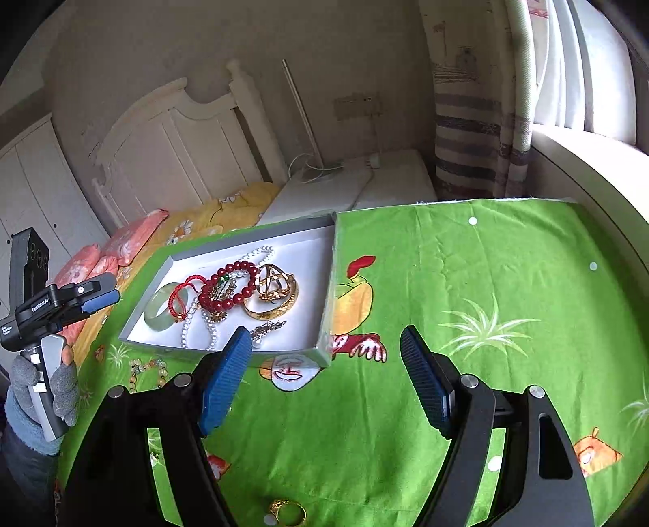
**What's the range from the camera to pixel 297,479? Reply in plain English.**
Looking through the camera, pixel 297,479 is about 119mm away.

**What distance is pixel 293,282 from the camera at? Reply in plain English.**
Measured from the camera, pixel 293,282 is 246mm away.

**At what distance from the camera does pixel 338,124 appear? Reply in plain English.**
Pixel 338,124 is at a depth of 829mm.

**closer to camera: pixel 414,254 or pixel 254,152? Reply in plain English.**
Looking at pixel 414,254 and pixel 254,152, what sits nearer the lens is pixel 414,254.

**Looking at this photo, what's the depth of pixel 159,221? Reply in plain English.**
The camera is separated from pixel 159,221 by 1201mm.

